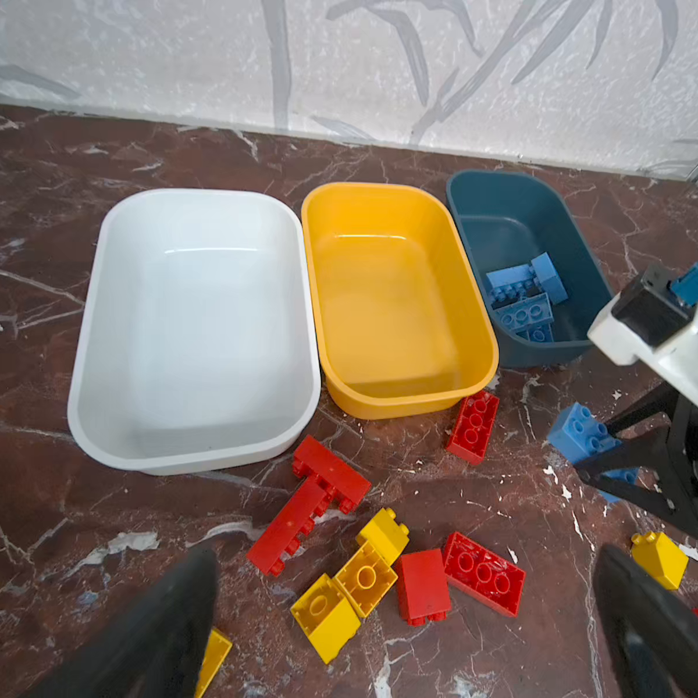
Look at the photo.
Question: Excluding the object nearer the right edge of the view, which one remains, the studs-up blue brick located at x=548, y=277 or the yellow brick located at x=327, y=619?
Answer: the yellow brick

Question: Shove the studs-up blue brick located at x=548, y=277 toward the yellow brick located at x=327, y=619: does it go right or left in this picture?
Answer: left

